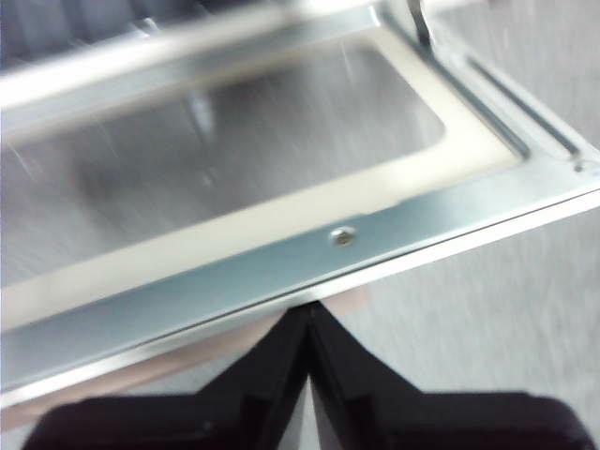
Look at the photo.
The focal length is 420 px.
Between the point at x=448, y=232 and the point at x=399, y=291, which is at greater depth?
A: the point at x=399, y=291
B: the point at x=448, y=232
=> A
Between the point at x=408, y=378 and the point at x=244, y=252, which is at greater depth?
A: the point at x=408, y=378
B: the point at x=244, y=252
=> A
Between the point at x=307, y=122 and the point at x=121, y=281, which is at greater depth?
A: the point at x=307, y=122
B: the point at x=121, y=281
=> A
